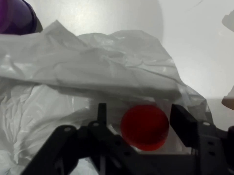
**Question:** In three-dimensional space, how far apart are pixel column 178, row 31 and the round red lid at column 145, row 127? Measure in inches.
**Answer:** Around 4.1 in

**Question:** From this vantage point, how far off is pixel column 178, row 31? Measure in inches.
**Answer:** Around 7.3 in

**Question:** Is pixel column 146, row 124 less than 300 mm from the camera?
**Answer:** Yes

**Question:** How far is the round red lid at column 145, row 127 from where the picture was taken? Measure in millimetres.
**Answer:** Around 160 mm

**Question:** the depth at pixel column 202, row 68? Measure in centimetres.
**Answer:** Around 19.2 cm

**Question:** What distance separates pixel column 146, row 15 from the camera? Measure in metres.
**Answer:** Around 0.183 m

